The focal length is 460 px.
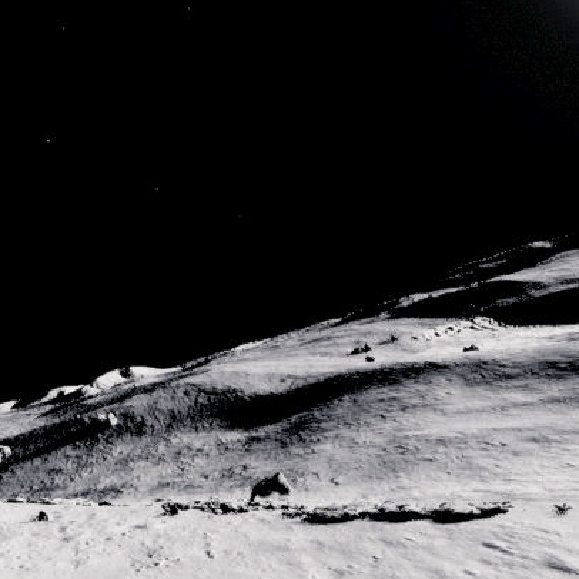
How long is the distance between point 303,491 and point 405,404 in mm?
30829

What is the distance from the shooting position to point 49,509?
28127 millimetres

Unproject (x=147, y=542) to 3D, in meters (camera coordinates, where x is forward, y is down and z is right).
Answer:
(19.12, 10.31, -5.84)

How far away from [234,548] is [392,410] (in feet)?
167

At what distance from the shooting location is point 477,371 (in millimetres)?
76665

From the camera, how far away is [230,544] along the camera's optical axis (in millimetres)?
18286

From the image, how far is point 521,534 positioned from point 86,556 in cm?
1585

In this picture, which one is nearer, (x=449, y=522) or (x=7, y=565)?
(x=7, y=565)

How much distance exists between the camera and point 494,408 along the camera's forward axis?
57.0 meters

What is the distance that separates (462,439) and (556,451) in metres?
9.52

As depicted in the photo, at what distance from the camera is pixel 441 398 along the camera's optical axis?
66.3m

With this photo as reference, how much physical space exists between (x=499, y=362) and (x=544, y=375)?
38.3ft

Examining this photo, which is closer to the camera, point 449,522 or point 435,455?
point 449,522

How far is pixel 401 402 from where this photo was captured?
6802 centimetres

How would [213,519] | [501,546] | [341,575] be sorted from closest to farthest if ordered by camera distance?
[341,575], [501,546], [213,519]

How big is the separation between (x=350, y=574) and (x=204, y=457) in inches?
2530

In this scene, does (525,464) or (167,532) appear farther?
(525,464)

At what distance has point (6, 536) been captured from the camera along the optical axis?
20712mm

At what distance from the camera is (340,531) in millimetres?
18911

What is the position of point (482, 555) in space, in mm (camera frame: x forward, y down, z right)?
(15569, 8548, 6168)

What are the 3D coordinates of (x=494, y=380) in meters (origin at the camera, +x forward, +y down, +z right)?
(70.73, 13.55, 30.44)

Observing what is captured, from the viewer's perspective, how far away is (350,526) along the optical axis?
64.3ft

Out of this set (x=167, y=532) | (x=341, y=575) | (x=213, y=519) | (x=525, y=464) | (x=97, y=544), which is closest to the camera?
(x=341, y=575)
